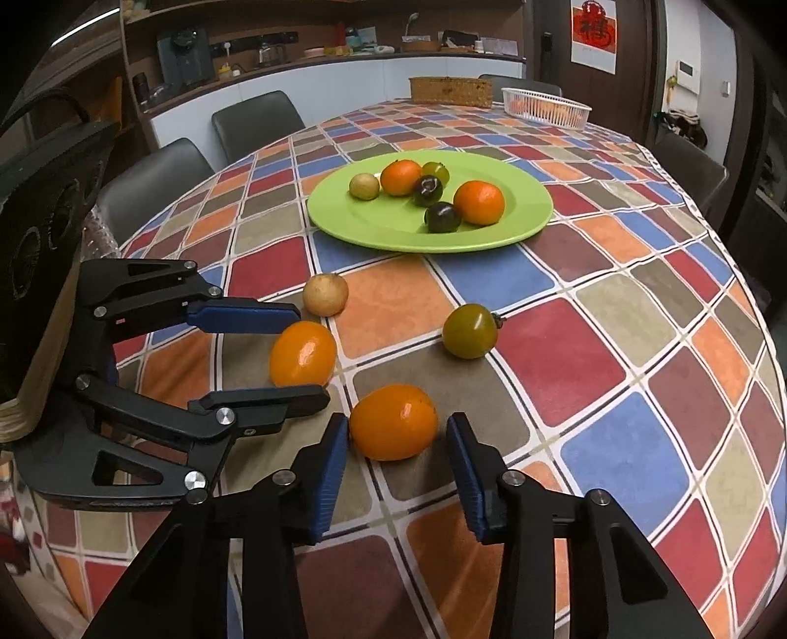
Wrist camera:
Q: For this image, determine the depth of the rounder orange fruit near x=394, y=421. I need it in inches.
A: Relative to the camera, the rounder orange fruit near x=394, y=421 sits at a depth of 4.3 inches.
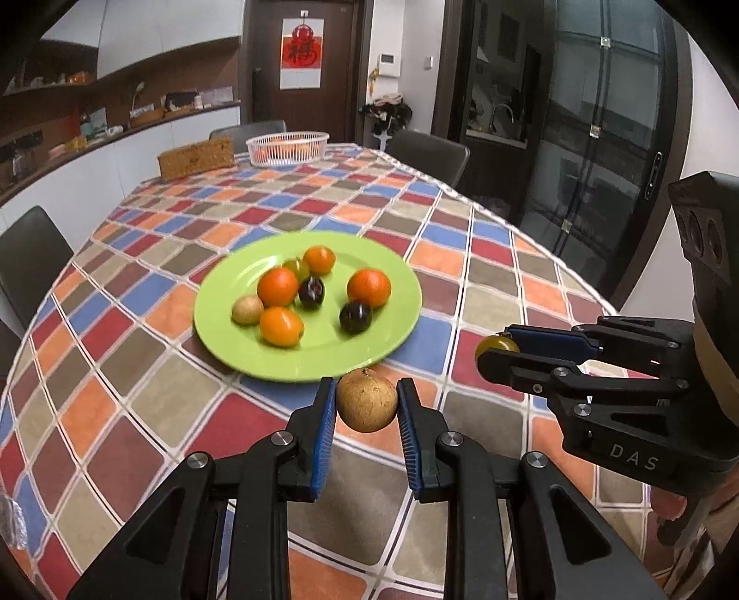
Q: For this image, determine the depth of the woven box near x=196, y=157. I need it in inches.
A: Relative to the camera, the woven box near x=196, y=157 sits at a depth of 26.3 inches.
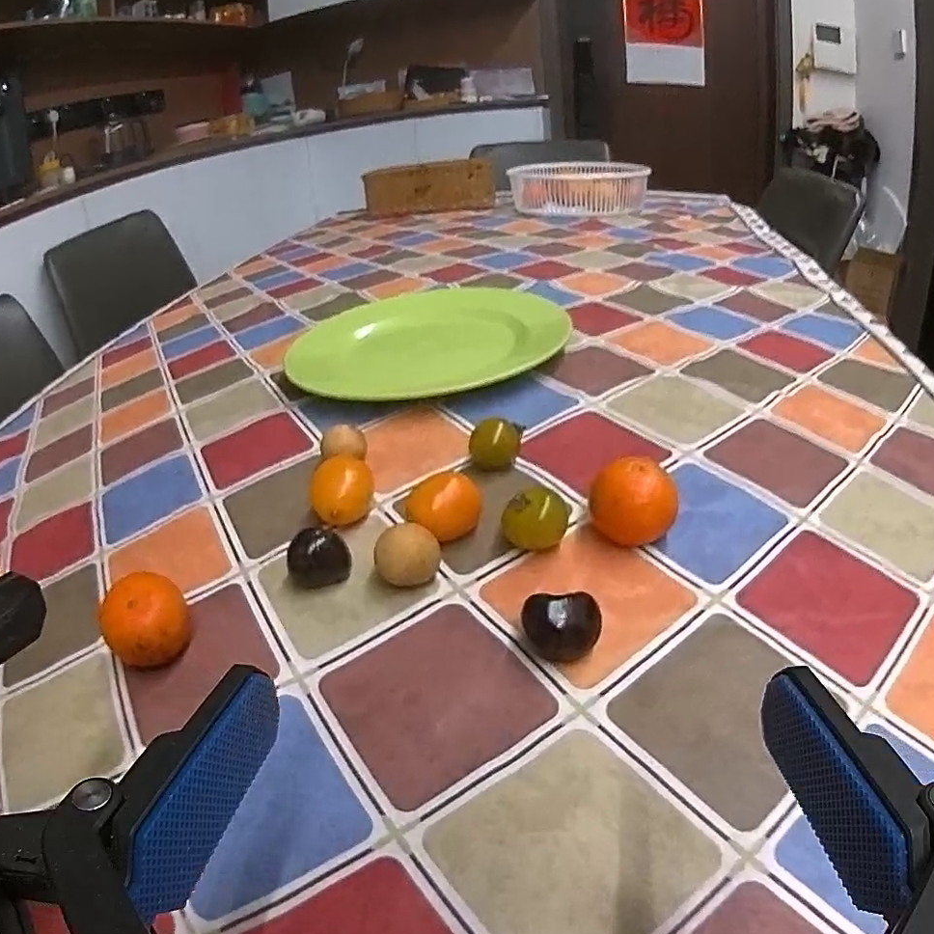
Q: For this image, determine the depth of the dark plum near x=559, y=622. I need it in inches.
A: Relative to the camera, the dark plum near x=559, y=622 sits at a depth of 8.0 inches.
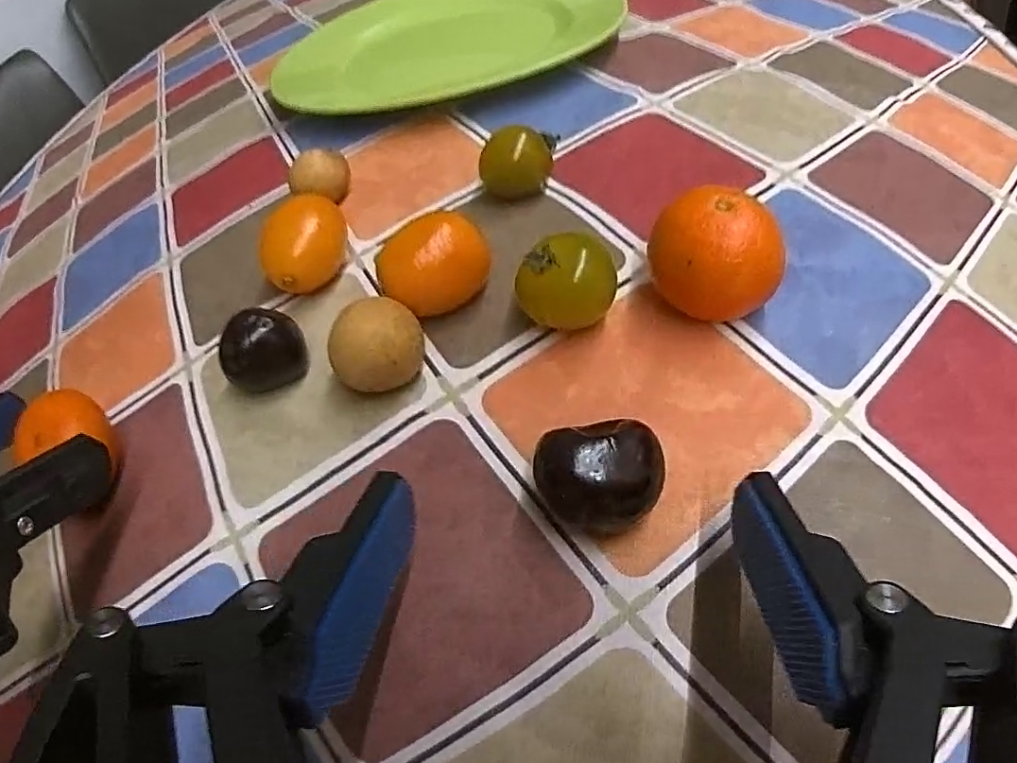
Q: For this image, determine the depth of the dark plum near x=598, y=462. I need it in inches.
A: Relative to the camera, the dark plum near x=598, y=462 sits at a depth of 4.7 inches.
